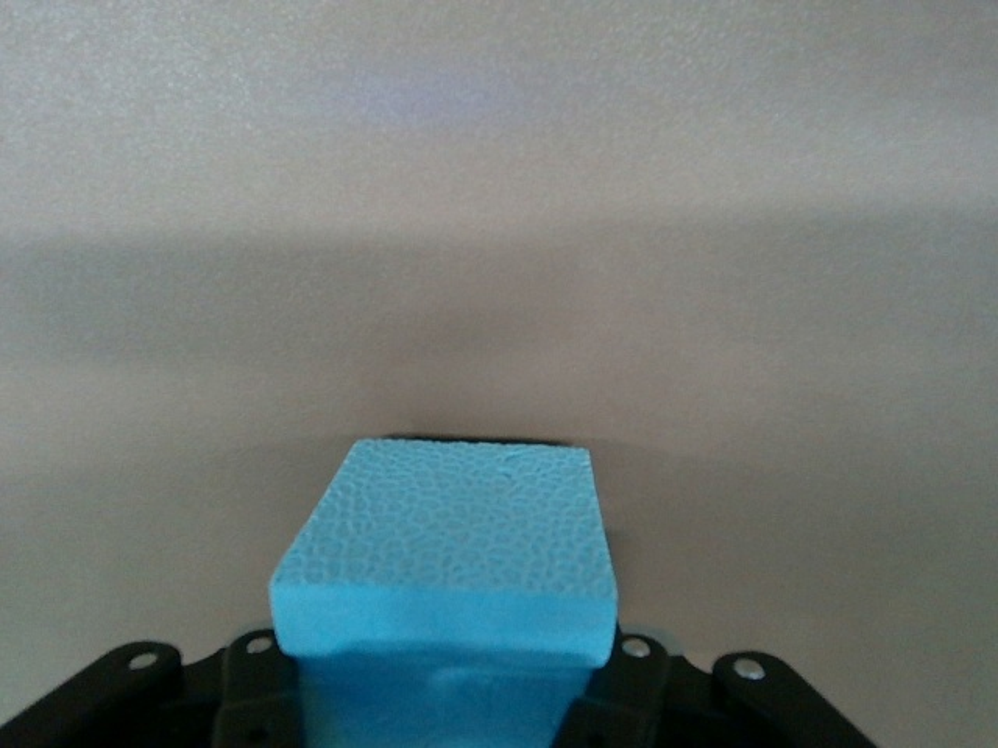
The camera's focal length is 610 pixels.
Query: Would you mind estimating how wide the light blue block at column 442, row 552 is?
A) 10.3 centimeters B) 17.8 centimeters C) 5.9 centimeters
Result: C)
